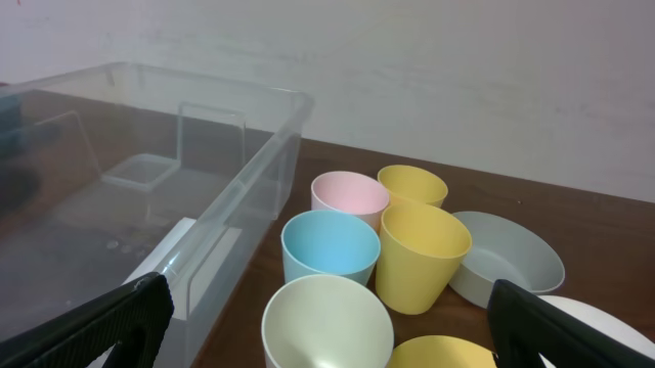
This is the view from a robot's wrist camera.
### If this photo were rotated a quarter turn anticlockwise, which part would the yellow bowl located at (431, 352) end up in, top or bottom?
Top.

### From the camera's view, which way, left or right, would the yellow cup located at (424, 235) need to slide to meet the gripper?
Left.

